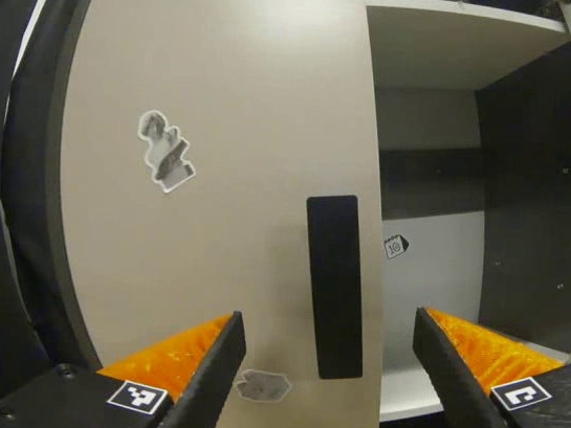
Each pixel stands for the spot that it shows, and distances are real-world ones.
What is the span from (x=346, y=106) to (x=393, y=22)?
0.446ft

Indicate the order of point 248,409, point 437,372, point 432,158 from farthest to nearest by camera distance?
1. point 432,158
2. point 248,409
3. point 437,372

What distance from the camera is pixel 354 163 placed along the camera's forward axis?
222 millimetres

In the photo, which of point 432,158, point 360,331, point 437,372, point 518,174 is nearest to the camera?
point 437,372

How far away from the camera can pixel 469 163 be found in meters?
0.496

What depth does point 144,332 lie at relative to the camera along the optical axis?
24.6cm

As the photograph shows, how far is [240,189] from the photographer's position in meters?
0.229

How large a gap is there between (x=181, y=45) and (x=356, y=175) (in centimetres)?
17.3

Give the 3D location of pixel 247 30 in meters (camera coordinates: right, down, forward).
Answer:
(-0.033, -0.153, 0.215)

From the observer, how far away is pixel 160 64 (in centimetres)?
21.9

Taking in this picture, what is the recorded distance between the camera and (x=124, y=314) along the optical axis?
24.4 centimetres

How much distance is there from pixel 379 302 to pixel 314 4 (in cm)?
26.5

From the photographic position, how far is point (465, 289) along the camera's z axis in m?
0.525

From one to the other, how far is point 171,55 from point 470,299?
0.613 metres

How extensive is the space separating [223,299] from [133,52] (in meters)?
0.226

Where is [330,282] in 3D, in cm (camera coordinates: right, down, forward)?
(2.7, 4.9, 20.6)

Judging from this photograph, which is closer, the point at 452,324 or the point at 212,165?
the point at 452,324

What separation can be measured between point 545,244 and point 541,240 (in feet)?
0.035

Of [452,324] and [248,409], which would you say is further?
[248,409]

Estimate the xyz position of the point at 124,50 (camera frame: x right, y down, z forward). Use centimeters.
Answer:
(-13.6, -14.0, 21.7)

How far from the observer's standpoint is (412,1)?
0.222 metres

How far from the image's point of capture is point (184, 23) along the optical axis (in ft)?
0.705

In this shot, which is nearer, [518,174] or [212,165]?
[212,165]
